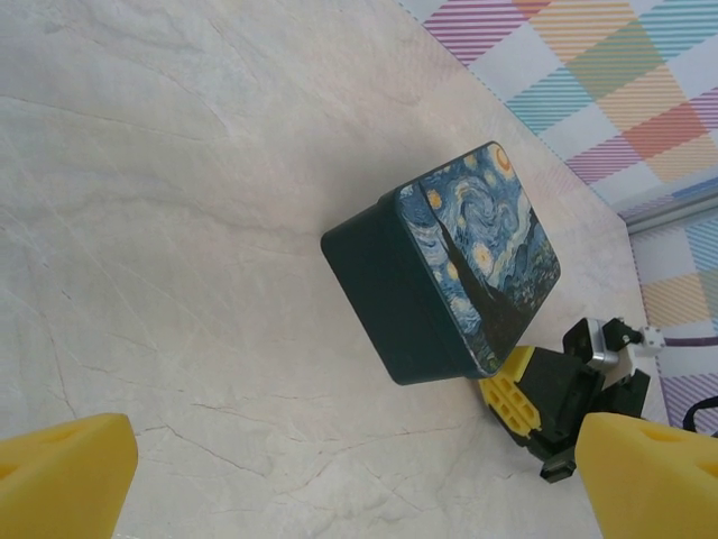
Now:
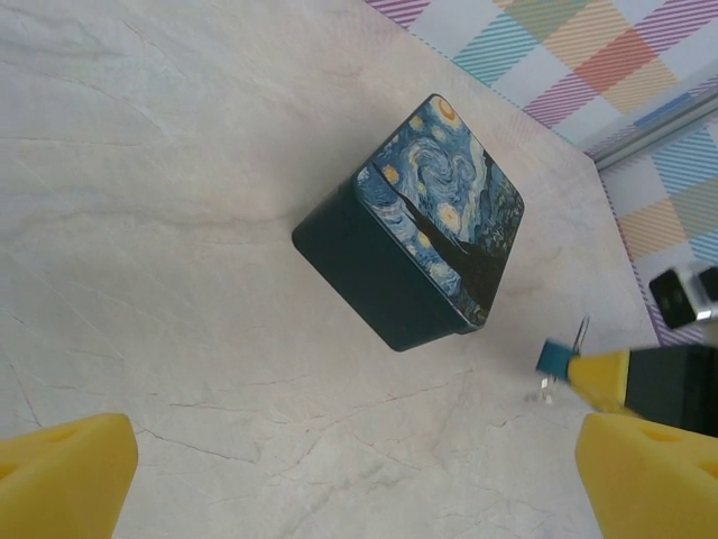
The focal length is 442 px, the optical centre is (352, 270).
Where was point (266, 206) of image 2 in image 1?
[313, 219]
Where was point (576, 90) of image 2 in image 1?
[620, 152]
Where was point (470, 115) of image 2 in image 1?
[514, 159]
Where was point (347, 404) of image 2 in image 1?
[361, 432]
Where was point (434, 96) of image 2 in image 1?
[493, 143]
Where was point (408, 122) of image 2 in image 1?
[463, 159]
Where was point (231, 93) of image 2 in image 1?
[296, 104]
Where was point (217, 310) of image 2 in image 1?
[252, 316]
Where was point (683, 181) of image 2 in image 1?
[715, 259]
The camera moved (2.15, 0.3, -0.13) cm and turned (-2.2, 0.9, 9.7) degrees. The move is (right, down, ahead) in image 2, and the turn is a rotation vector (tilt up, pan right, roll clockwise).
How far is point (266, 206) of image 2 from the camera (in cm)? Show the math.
In image 1: (313, 219)
Lens distortion: small
Without the rotation = (313, 219) rotated by (2.2, -0.9, -9.7) degrees = (296, 210)
Disparity in x = 296 - 266 = 30 px
Pixels from centre = 296 - 352 = -56 px
Depth = (focal length × move right - pixels from centre × move ahead) / disparity = (442 × 2.15 - (-56) × (-0.13)) / 30 = (950.3 - 7.28) / 30 = 943.02 / 30 = 31.4 cm
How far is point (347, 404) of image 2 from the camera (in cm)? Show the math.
In image 1: (361, 432)
Lens distortion: small
Without the rotation = (361, 432) rotated by (2.2, -0.9, -9.7) degrees = (379, 410)
Disparity in x = 379 - 347 = 32 px
Pixels from centre = 379 - 352 = 27 px
Depth = (focal length × move right - pixels from centre × move ahead) / disparity = (442 × 2.15 - 27 × (-0.13)) / 32 = (950.3 - (-3.51)) / 32 = 953.81 / 32 = 29.8 cm
